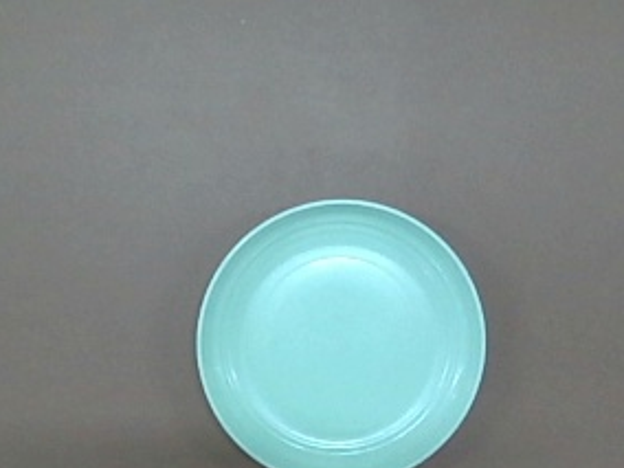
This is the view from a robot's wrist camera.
(1) camera to the spot at pixel (5, 299) distance pls
Tell me briefly.
Solution: It's about 59cm away.
(2) the depth at the spot at pixel (444, 150)? Tell me briefly.
Solution: The depth is 61cm.
(3) Estimate how far from the lens the spot at pixel (442, 154) is. Tell me briefly.
Solution: Looks like 61cm.
